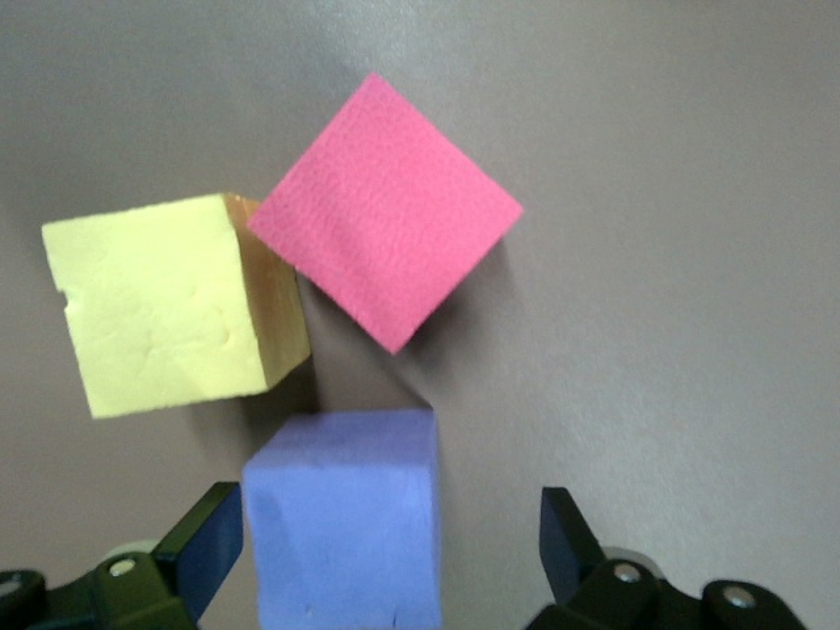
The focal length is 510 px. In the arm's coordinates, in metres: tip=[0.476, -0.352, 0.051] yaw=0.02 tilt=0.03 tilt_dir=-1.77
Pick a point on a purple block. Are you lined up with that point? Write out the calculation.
Purple block: at (343, 517)
Where the gripper would land: (392, 512)
Offset right in the image ≈ -0.016 m
Offset up in the image ≈ -0.001 m
Image right, in the arm's axes = (cos(yaw), sin(yaw)) = (cos(0.02), sin(0.02)) = (1.000, 0.020)
Image up, in the arm's axes = (-sin(yaw), cos(yaw)) = (-0.020, 1.000)
Move = offset right × image right + offset up × image up = -0.016 × (1.000, 0.020) + (-0.001) × (-0.020, 1.000) = (-0.016, -0.001) m
Goal = tip + move = (0.476, -0.352) + (-0.016, -0.001) = (0.460, -0.353) m
Length of the move = √((-0.016)² + (-0.001)²) = 0.016 m
Lined up (within 0.02 m)? 0.016 < 0.02, so yes
